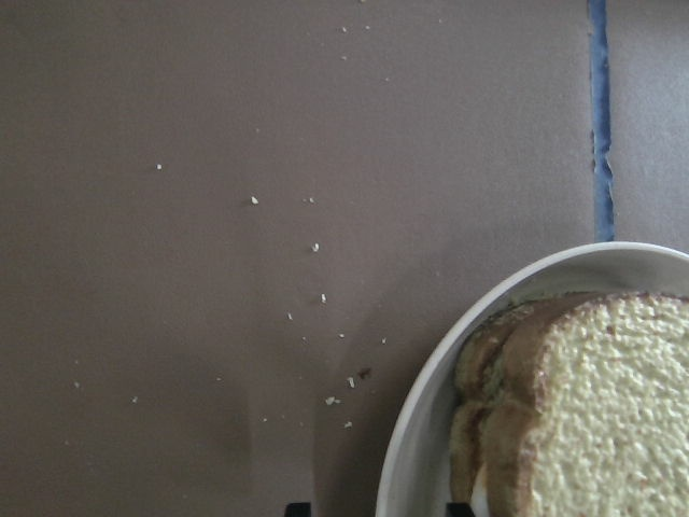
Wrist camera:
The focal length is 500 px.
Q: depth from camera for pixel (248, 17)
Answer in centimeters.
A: 18.6 cm
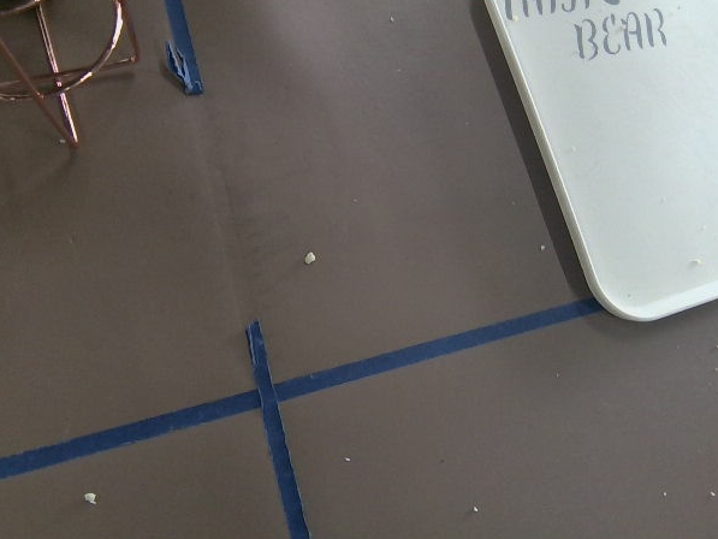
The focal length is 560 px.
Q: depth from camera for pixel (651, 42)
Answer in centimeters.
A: 40.9 cm
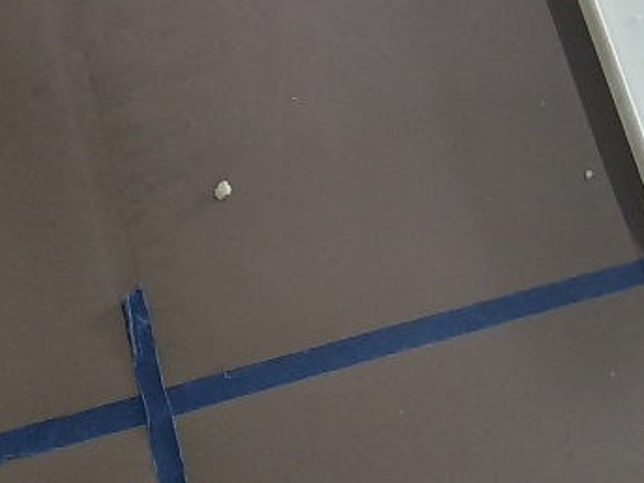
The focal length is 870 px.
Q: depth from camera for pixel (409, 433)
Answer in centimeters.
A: 31.4 cm
